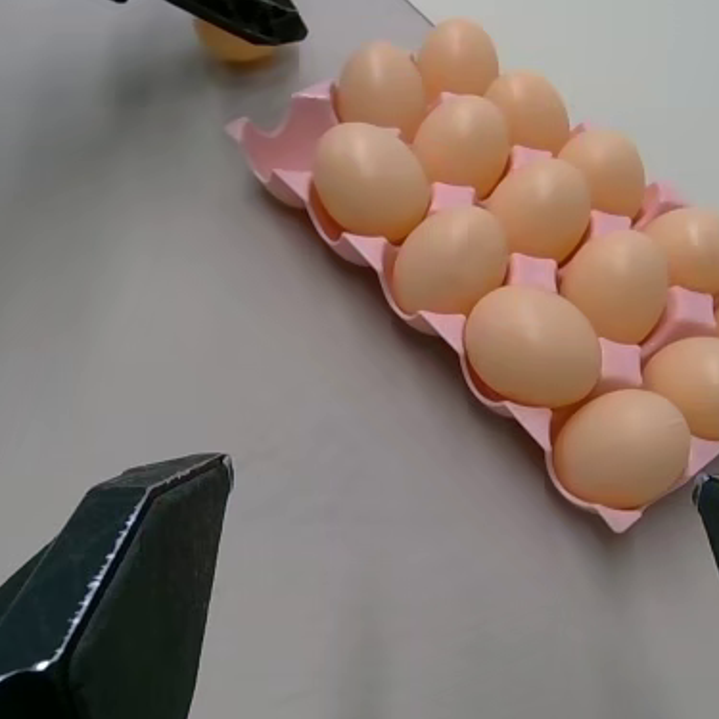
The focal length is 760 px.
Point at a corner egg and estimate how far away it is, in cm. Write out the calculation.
Location: (449, 263)
Edges: (395, 260), (507, 260)
Apparent size = 507 − 395 = 112 px
Real size ≈ 4.0 cm
Distance = focal length × real size ÷ apparent size = 760 × 4.0 ÷ 112 = 27.1 cm
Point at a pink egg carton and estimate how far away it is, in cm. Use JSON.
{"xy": [278, 156], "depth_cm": 33.0}
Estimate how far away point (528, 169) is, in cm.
29.6
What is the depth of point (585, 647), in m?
0.248
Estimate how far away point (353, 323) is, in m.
0.308
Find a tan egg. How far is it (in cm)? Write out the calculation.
Location: (369, 177)
Edges: (312, 167), (428, 193)
Apparent size = √((428 − 312)² + (193 − 167)²) = 119 px
Real size ≈ 4.6 cm
Distance = focal length × real size ÷ apparent size = 760 × 4.6 ÷ 119 = 29.4 cm
